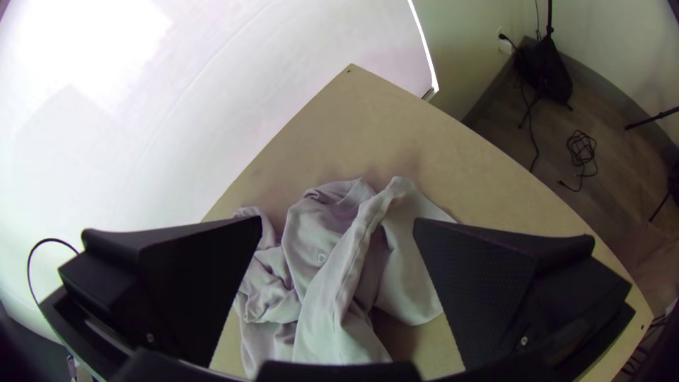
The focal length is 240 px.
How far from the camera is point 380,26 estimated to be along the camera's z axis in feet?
1.746

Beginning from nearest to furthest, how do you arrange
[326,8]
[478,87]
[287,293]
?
[287,293] < [326,8] < [478,87]

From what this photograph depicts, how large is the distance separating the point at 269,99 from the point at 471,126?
1.115 m

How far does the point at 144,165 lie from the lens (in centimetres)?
39.8

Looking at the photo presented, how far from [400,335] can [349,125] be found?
33.5 cm

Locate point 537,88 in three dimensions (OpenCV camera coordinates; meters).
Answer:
(1.176, -0.429, 1.023)

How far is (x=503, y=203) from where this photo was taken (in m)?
0.242

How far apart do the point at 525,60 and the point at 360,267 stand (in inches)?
61.23

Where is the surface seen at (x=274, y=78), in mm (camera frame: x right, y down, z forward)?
(-131, -173, 471)

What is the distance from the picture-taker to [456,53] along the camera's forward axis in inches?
30.63

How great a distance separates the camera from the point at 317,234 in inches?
11.24

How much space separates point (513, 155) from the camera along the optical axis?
100.1cm

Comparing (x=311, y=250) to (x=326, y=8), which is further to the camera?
(x=326, y=8)

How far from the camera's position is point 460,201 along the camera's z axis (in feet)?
0.893

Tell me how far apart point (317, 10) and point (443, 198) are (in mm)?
430

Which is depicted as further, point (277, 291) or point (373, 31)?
point (373, 31)

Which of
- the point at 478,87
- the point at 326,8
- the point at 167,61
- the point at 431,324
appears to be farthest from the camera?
the point at 478,87

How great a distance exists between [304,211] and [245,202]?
20.5cm

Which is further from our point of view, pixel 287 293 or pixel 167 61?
pixel 167 61

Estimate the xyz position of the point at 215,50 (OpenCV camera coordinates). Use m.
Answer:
(-0.228, -0.206, 0.376)

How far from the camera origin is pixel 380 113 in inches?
15.57

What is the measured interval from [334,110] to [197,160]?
0.315 meters

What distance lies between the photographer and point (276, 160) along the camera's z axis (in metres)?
0.471
